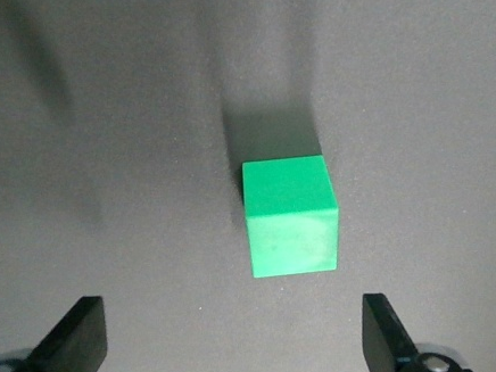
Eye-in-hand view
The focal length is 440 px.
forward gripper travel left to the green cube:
0.8 centimeters
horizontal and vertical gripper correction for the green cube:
right: 2.1 centimeters; up: 4.3 centimeters
